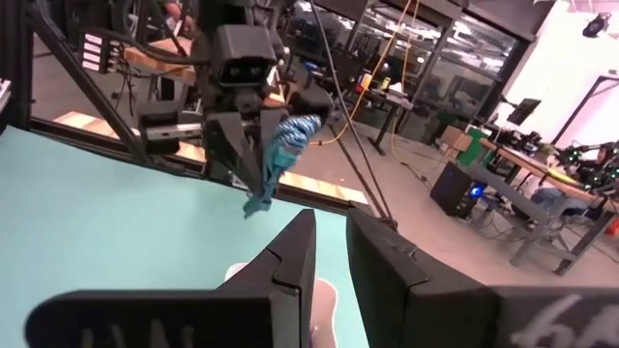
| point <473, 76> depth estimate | 494 cm |
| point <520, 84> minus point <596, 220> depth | 189 cm |
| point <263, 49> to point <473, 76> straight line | 556 cm |
